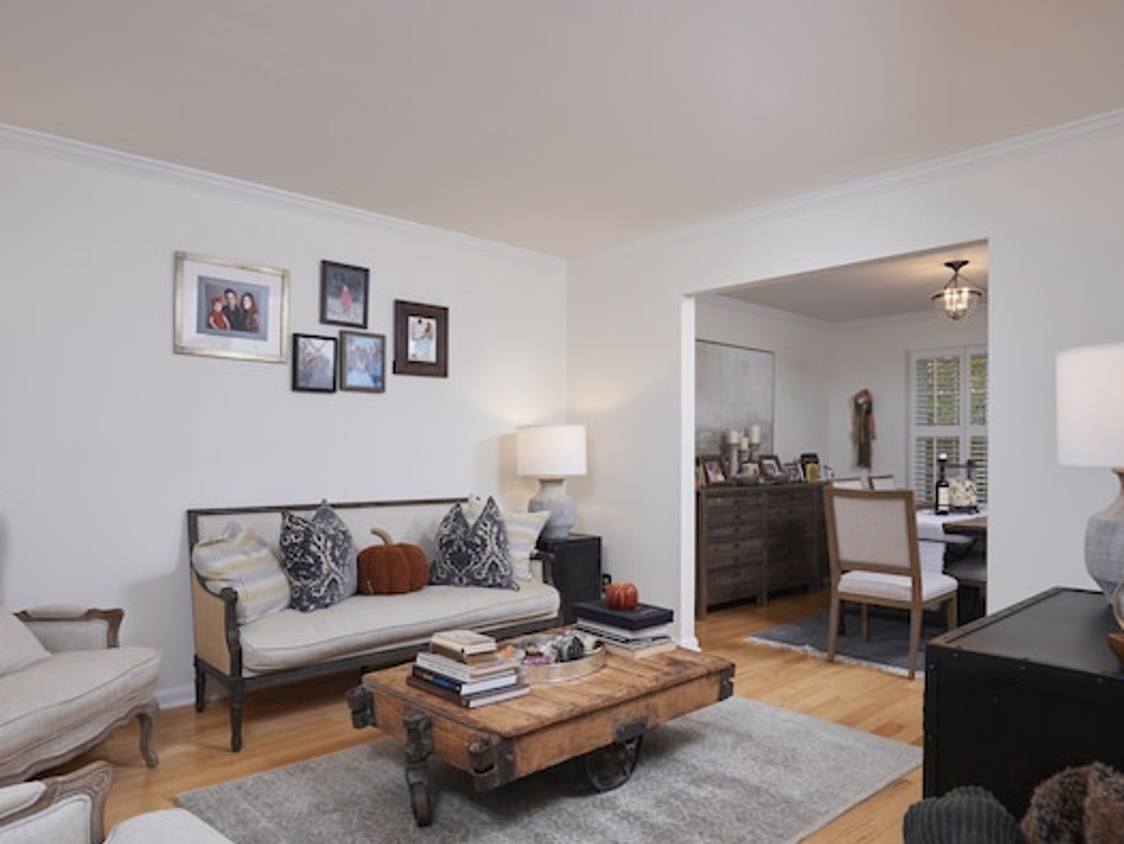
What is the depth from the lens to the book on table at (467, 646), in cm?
253.9
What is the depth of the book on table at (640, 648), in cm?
292.6
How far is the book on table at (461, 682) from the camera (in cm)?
242.5
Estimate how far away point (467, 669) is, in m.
2.465
